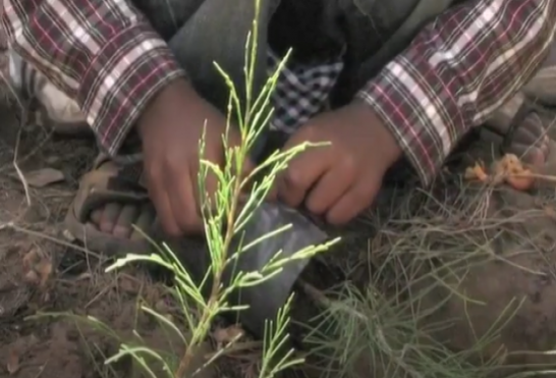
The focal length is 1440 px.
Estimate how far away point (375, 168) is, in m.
1.438
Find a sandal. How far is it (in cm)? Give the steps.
Pixel: (114, 203)
Edge pixels: (98, 158), (121, 253)
Size in pixels = sqrt((121 - 98)**2 + (253 - 158)**2) = 98 px
Physical size ~ 10.7 cm
Distance = focal length * physical size / size in pixels = 1440 * 10.7 / 98 = 157.2 cm
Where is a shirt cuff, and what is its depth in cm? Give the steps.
Pixel: (124, 83)
Edge pixels: (97, 136), (153, 32)
Size in pixels = sqrt((153 - 97)**2 + (136 - 32)**2) = 118 px
Physical size ~ 11.8 cm
Distance = focal length * physical size / size in pixels = 1440 * 11.8 / 118 = 144.0 cm
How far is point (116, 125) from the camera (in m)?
1.454
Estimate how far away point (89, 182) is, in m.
1.592
